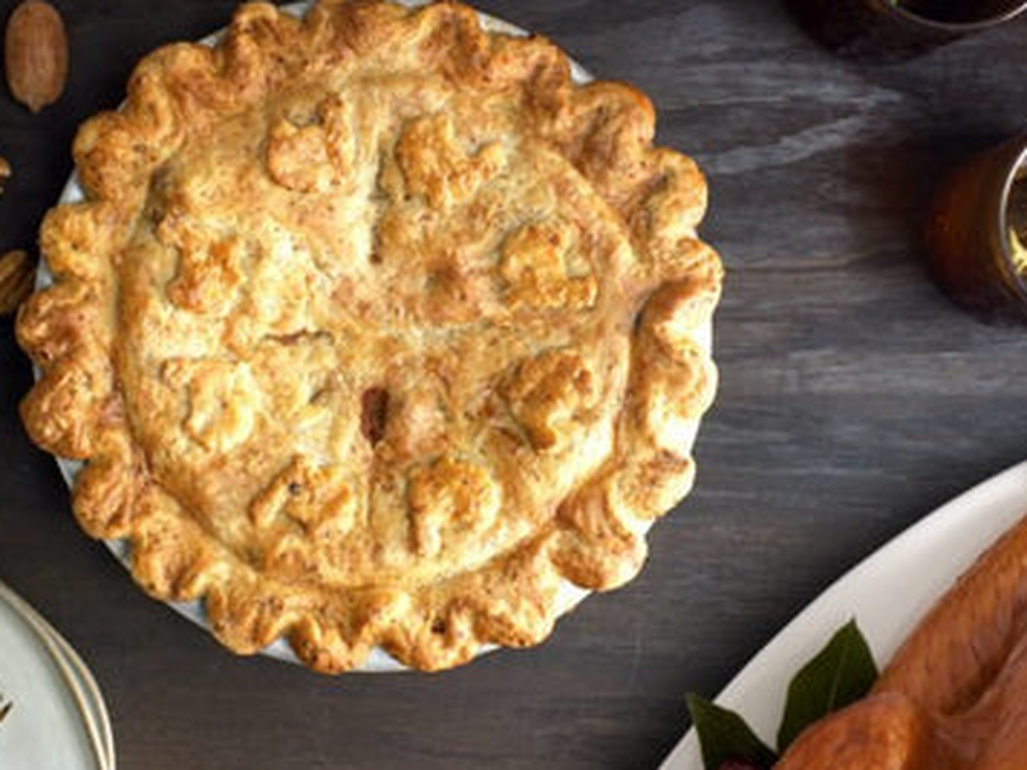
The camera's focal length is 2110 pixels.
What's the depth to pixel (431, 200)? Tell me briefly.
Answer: Its depth is about 0.761 m.
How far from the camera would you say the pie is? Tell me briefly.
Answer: Around 0.763 m.
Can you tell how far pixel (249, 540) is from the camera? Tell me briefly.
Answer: It's about 0.756 m away.
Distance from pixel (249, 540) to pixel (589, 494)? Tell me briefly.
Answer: I'd say 0.123 m.
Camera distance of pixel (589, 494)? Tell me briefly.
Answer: 0.756 m.
